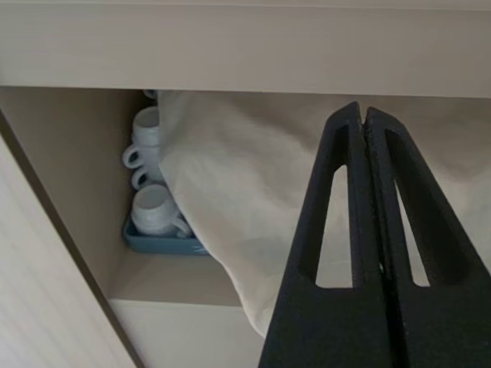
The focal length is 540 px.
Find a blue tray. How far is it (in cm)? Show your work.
Position in the image: (151, 245)
Endpoints: (123, 232), (198, 254)
Apparent size = √((198 - 123)² + (254 - 232)²) = 78 px
True size ≈ 12.3 cm
Distance from the camera = focal length × true size / apparent size = 540 × 12.3 / 78 = 85.2 cm
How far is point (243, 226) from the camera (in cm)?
77.5
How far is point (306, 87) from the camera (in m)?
0.500
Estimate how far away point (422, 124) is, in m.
0.732
